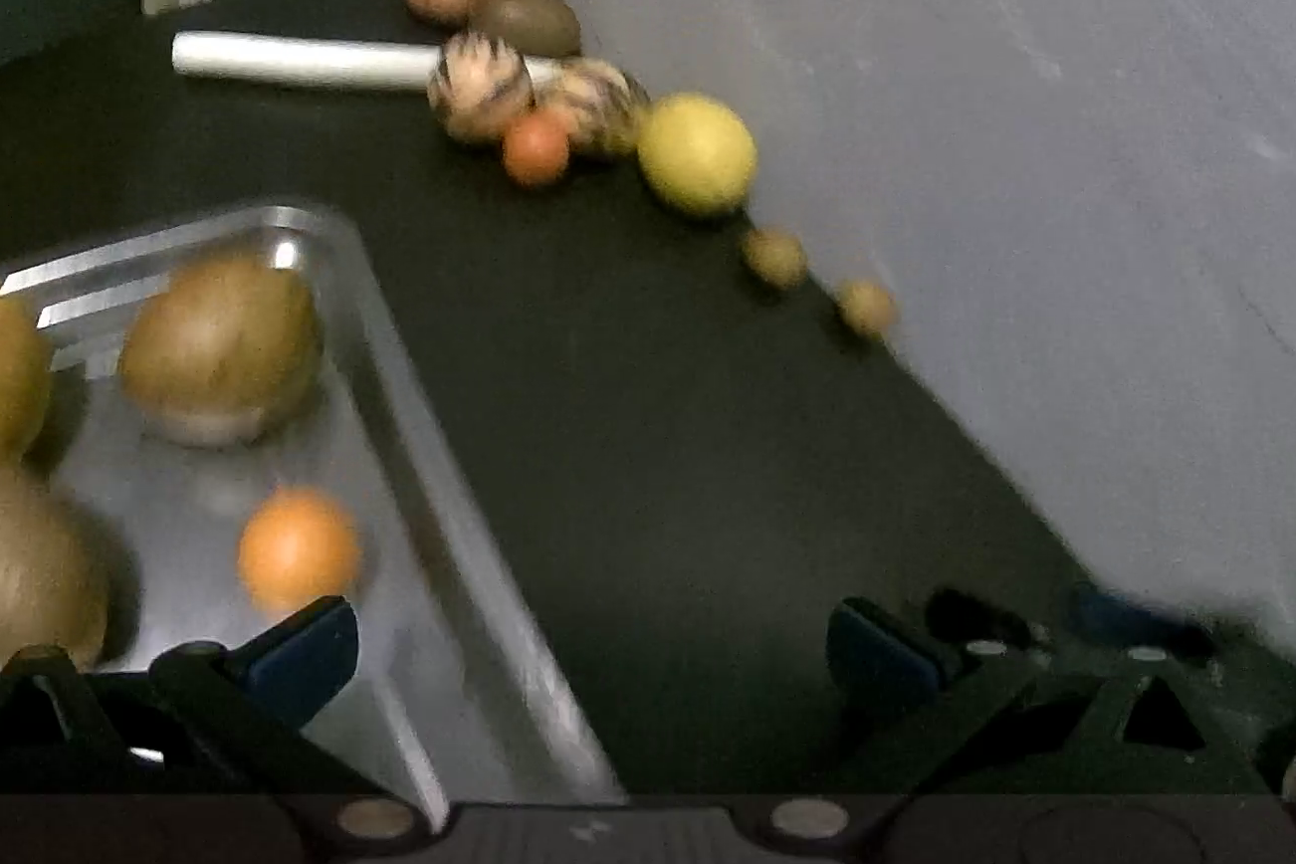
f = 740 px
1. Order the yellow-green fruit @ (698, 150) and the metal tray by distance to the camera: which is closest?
the metal tray
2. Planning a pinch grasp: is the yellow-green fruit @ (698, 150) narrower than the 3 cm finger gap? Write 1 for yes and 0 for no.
0
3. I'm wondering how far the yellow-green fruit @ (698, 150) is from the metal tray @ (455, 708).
24.3 cm
